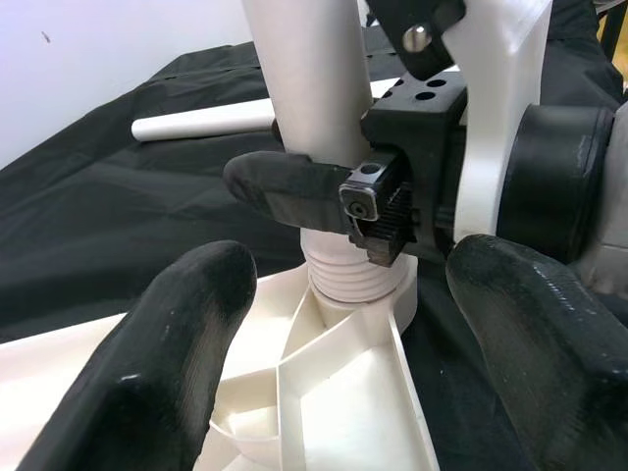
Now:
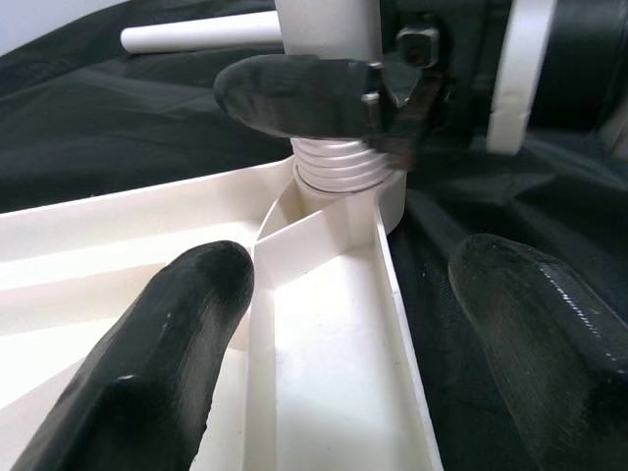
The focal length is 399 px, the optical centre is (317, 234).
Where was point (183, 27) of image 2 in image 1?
[189, 118]
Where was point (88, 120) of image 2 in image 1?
[107, 219]
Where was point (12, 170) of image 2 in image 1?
[39, 278]
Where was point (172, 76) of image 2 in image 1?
[181, 166]
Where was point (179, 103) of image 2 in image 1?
[190, 196]
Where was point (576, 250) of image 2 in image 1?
hidden
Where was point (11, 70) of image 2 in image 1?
[32, 169]
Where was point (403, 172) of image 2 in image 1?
[411, 274]
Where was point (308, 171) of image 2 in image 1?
[322, 282]
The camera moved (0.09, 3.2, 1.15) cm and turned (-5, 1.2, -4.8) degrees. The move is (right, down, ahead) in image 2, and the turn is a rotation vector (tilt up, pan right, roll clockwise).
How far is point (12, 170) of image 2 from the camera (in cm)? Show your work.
Same point in image 1: (39, 278)
Lens distortion: small
Corrected for the turn = (39, 278) rotated by (5, -1.2, 4.8) degrees = (26, 219)
Parallax in y = 219 − 170 = 49 px
Pixels from centre = 219 − 234 = -15 px
Depth = (focal length × move down − pixels from centre × move ahead) / parallax = (399 × 3.2 − (-15) × 1.15) / 49 = (1276.8 − (-17.25)) / 49 = 1294.05 / 49 = 26.4 cm
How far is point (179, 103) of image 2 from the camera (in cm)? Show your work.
Same point in image 1: (190, 196)
Lens distortion: small
Corrected for the turn = (190, 196) rotated by (5, -1.2, 4.8) degrees = (184, 149)
Parallax in y = 149 − 103 = 46 px
Pixels from centre = 149 − 234 = -85 px
Depth = (focal length × move down − pixels from centre × move ahead) / parallax = (399 × 3.2 − (-85) × 1.15) / 46 = (1276.8 − (-97.75)) / 46 = 1374.55 / 46 = 29.9 cm
